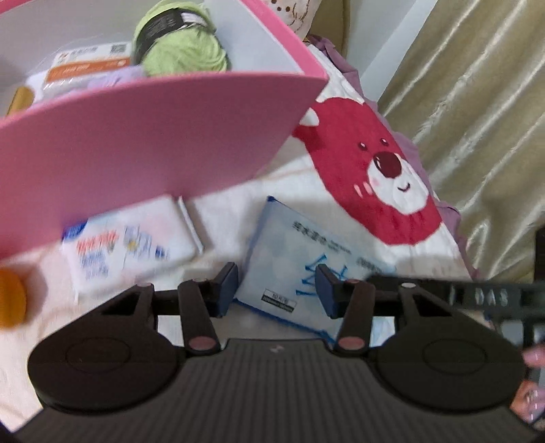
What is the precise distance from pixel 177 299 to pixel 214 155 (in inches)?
3.16

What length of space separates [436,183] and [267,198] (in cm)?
57.5

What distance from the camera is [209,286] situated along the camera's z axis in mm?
101

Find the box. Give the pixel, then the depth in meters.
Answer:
[153,136], 0.096 meters

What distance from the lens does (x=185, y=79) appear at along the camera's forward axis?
0.077m

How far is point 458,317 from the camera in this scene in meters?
0.060

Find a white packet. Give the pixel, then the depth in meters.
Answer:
(129, 245), 0.126 meters

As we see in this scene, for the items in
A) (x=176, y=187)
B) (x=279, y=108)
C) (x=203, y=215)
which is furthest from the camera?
(x=203, y=215)

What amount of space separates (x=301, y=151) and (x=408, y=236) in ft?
0.470

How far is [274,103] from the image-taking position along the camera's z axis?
0.381 ft

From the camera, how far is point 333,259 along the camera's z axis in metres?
0.173

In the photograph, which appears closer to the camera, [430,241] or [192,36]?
[192,36]

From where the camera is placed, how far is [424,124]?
551 mm

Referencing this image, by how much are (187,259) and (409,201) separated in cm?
24.6

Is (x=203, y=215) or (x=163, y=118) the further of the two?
(x=203, y=215)

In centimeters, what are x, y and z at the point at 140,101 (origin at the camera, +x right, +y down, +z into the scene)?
(-4.8, -4.0, 7.4)

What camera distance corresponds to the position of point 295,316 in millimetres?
157

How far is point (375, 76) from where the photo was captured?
0.758 metres

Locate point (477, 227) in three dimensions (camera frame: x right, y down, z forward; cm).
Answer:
(50.8, 3.5, 49.1)
